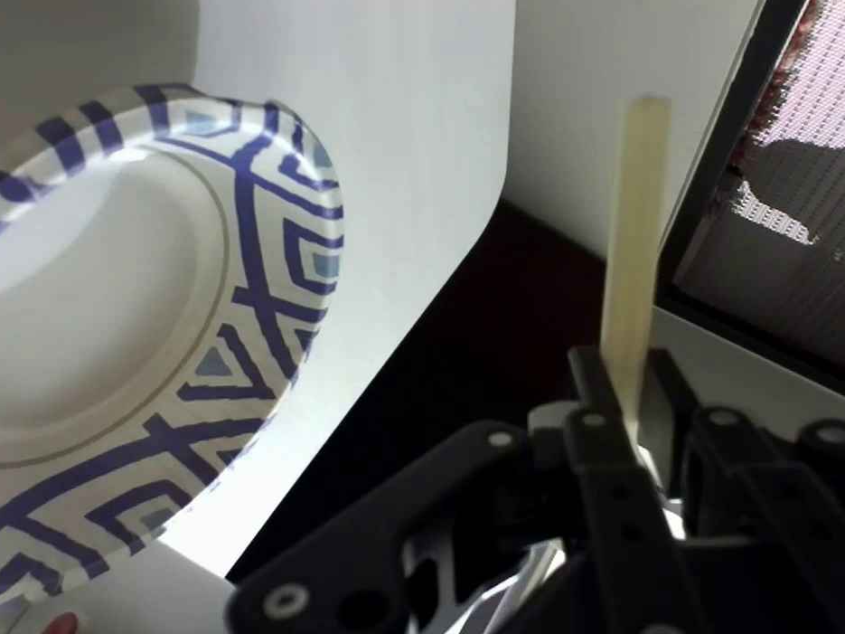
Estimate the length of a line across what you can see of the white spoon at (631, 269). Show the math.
Actual size ≈ 1.1 cm
Endpoints: (606, 267), (657, 272)
Apparent size = √((657 - 606)² + (272 - 267)²) = 51 px
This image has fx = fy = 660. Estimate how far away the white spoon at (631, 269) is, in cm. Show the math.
Distance from the camera = focal length · actual size / apparent size = 660 · 1.1 / 51 = 14.2 cm
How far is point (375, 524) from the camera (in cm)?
9.7
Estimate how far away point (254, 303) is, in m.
0.237
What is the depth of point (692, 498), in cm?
12.9
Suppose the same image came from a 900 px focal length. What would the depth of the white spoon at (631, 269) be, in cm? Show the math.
Distance from the camera = focal length · actual size / apparent size = 900 · 1.1 / 51 = 19.4 cm
